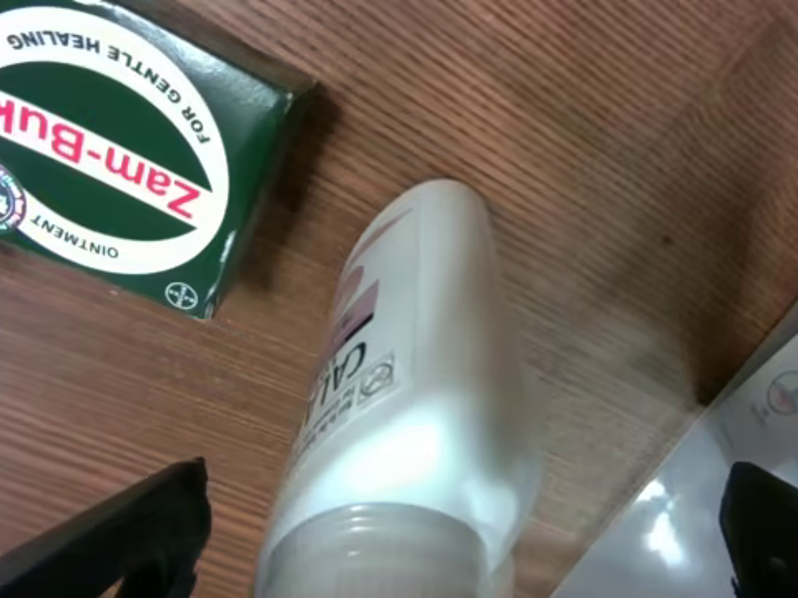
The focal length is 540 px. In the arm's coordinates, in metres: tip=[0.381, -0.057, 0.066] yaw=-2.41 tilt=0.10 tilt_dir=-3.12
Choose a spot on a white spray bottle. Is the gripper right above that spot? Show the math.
White spray bottle: pixel (409, 492)
Where the gripper would land: (446, 282)
Error right in the picture: about -0.008 m
Error up in the picture: about 0.022 m (measured in the arm's xy plane; from this camera angle, the point appears below the landing spot)
Picture right, in the arm's axes = (cos(yaw), sin(yaw)) = (cos(-2.41), sin(-2.41)) = (-0.744, -0.668)
Picture up, in the arm's axes = (-sin(yaw), cos(yaw)) = (0.668, -0.744)
Move = error right * picture right + error up * picture up = -0.008 * (-0.744, -0.668) + 0.022 * (0.668, -0.744) = (0.021, -0.011) m
Goal = tip + move = (0.381, -0.057) + (0.021, -0.011) = (0.402, -0.068) m
Length of the move = sqrt(0.021^2 + (-0.011)^2) = 0.024 m
Lined up (within 0.02 m)? 0.024 >= 0.02, so no
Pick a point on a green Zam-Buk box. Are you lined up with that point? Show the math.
Green Zam-Buk box: pixel (110, 133)
Where the gripper would land: (446, 282)
Error right in the picture: about -0.071 m
Error up in the picture: about 0.051 m
Picture right, in the arm's axes = (cos(yaw), sin(yaw)) = (cos(-2.41), sin(-2.41)) = (-0.744, -0.668)
Picture up, in the arm's axes = (-sin(yaw), cos(yaw)) = (0.668, -0.744)
Move = error right * picture right + error up * picture up = -0.071 * (-0.744, -0.668) + 0.051 * (0.668, -0.744) = (0.087, 0.009) m
Goal = tip + move = (0.381, -0.057) + (0.087, 0.009) = (0.468, -0.048) m
Length of the move = sqrt(0.087^2 + 0.009^2) = 0.087 m
Lined up (within 0.02 m)? 0.087 >= 0.02, so no
